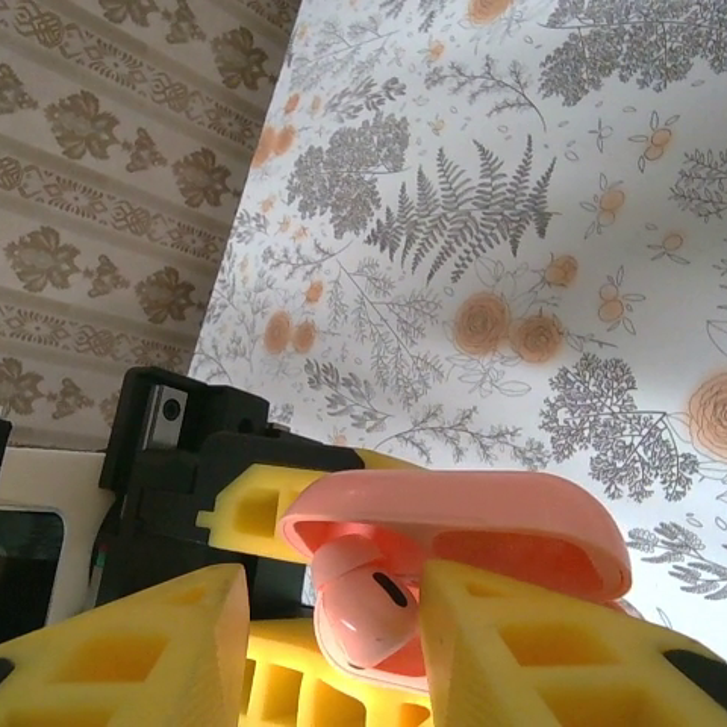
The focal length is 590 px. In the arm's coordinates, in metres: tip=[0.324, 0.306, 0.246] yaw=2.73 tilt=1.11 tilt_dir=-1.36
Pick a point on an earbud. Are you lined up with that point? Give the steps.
Earbud: at (364, 606)
Spot straight below the gripper: (334, 588)
Offset right in the image: about 0.004 m
Offset up in the image: about -0.002 m
Image right, in the arm's axes = (cos(yaw), sin(yaw)) = (cos(2.73), sin(2.73)) = (-0.916, 0.400)
Image up, in the arm's axes = (-sin(yaw), cos(yaw)) = (-0.400, -0.916)
Move = offset right * image right + offset up * image up = 0.004 * (-0.916, 0.400) + (-0.002) * (-0.400, -0.916) = (-0.003, 0.003) m
Target = tip + move = (0.324, 0.306) + (-0.003, 0.003) = (0.321, 0.309) m
Distance to move = sqrt((-0.003)^2 + 0.003^2) = 0.004 m
Lined up (within 0.02 m)? 0.004 < 0.02, so yes
